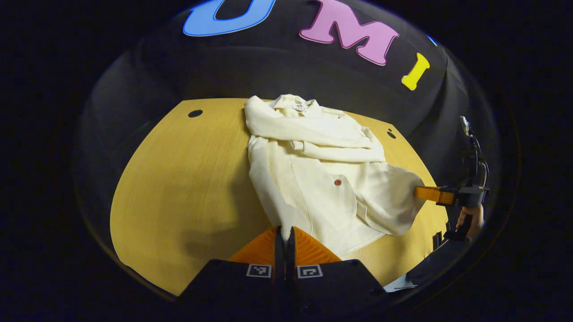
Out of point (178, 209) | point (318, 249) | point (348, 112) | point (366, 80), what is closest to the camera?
point (318, 249)

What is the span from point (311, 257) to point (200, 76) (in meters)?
0.60

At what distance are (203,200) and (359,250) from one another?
306mm

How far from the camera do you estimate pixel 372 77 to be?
39.0 centimetres

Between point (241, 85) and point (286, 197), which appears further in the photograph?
point (241, 85)

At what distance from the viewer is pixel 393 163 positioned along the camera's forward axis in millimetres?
396

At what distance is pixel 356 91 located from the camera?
0.47 m

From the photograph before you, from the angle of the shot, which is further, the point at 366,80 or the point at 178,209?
the point at 366,80

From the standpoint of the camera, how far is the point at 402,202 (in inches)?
8.57

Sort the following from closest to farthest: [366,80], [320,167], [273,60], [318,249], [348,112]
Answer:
[318,249]
[320,167]
[273,60]
[366,80]
[348,112]

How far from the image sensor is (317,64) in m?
0.36

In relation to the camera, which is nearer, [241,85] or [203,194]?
[203,194]

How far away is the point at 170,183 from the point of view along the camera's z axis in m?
0.23

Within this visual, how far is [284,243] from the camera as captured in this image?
4.16 inches

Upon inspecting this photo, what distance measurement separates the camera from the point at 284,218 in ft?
0.47

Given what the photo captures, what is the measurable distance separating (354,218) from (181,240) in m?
0.32

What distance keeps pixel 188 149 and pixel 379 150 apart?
514mm

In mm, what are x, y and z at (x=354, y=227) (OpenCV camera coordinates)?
(127, 134, 220)

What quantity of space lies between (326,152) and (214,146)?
267 mm

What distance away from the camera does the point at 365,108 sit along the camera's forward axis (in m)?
0.55

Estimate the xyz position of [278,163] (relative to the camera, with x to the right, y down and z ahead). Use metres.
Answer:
(-0.016, -0.003, 0.294)

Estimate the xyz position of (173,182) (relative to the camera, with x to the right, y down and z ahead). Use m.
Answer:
(-0.242, 0.043, 0.233)

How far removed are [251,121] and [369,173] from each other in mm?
325
